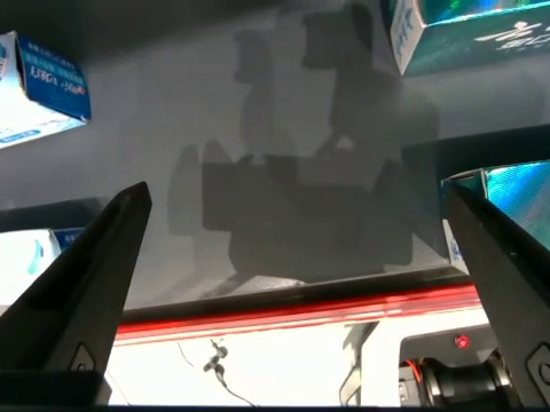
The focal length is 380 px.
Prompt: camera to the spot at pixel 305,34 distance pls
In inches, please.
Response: Roughly 7.2 in.

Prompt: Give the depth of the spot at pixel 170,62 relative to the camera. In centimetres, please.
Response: Roughly 19.7 cm.

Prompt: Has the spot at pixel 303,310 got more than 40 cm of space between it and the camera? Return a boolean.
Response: False

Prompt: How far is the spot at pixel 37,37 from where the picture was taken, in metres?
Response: Roughly 0.209 m.

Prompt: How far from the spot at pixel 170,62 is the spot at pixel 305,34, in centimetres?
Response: Roughly 7.1 cm.

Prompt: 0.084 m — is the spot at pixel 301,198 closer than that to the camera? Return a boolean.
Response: False

